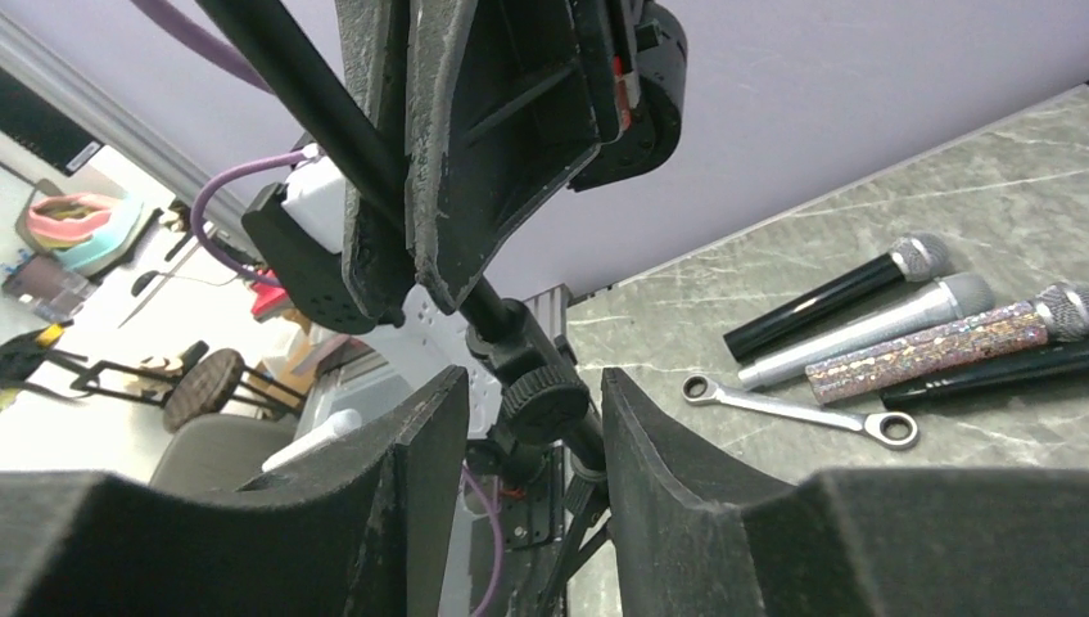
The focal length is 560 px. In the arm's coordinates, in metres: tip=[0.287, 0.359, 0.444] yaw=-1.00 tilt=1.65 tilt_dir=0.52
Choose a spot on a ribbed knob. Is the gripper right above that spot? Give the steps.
Ribbed knob: at (547, 401)
Spot straight below the gripper: (533, 375)
Gap right in the picture ≈ 0.006 m
Gap up in the picture ≈ -0.012 m
Picture right, in the arm's axes = (cos(yaw), sin(yaw)) = (cos(-1.00), sin(-1.00)) = (0.540, -0.841)
Picture up, in the arm's axes = (-sin(yaw), cos(yaw)) = (0.841, 0.540)
Move = gap right × picture right + gap up × picture up = 0.006 × (0.540, -0.841) + (-0.012) × (0.841, 0.540) = (-0.007, -0.012) m
Goal = tip + move = (0.287, 0.359) + (-0.007, -0.012) = (0.280, 0.347) m
Distance to move = √((-0.007)² + (-0.012)²) = 0.014 m
Lined up (within 0.02 m)? 0.014 < 0.02, so yes
